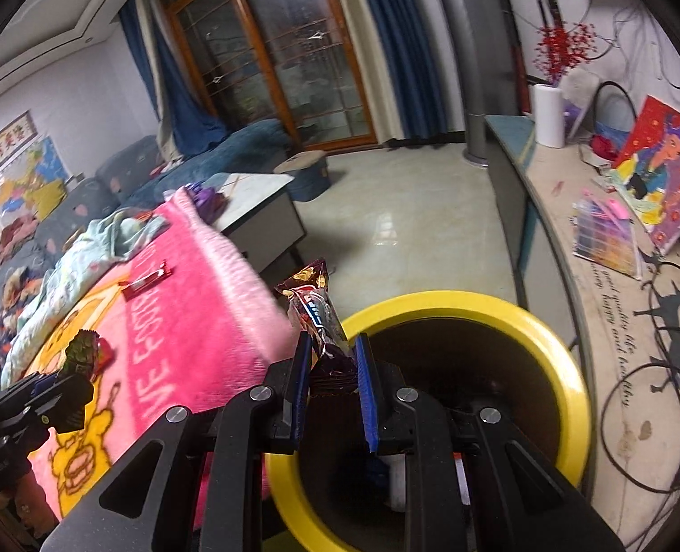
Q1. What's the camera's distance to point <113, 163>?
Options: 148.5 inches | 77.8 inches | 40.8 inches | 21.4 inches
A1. 77.8 inches

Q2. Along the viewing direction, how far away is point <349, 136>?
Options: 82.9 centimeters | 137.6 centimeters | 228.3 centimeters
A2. 228.3 centimeters

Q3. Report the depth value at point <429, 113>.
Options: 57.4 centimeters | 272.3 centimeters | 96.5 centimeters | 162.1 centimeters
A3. 162.1 centimeters

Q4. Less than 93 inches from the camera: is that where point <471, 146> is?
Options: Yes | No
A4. Yes

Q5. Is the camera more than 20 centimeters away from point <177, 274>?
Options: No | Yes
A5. Yes

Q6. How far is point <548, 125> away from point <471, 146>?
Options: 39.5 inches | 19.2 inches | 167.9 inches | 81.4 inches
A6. 39.5 inches

